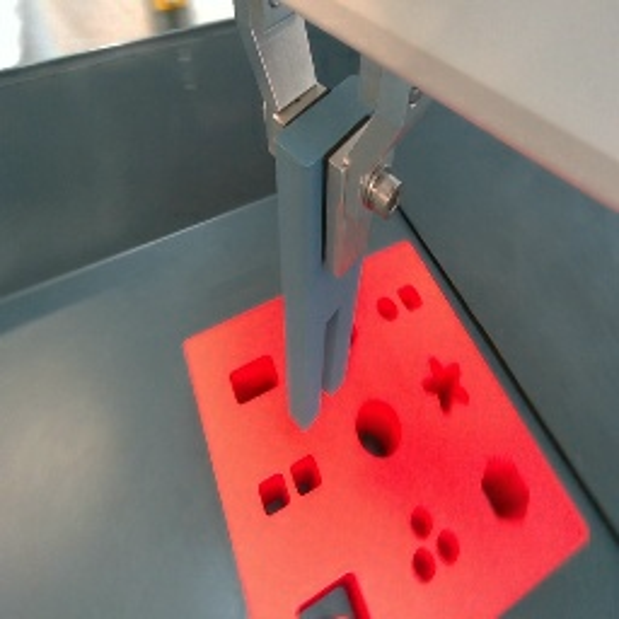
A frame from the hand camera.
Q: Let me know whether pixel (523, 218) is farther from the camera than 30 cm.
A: Yes.
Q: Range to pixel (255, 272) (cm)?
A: Its depth is about 41.7 cm.
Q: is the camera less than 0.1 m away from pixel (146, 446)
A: No.
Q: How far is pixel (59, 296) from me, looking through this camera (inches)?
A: It's about 15.3 in away.
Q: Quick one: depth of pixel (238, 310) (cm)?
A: Pixel (238, 310) sits about 39.3 cm away.
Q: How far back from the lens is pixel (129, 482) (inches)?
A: Approximately 12.2 in.
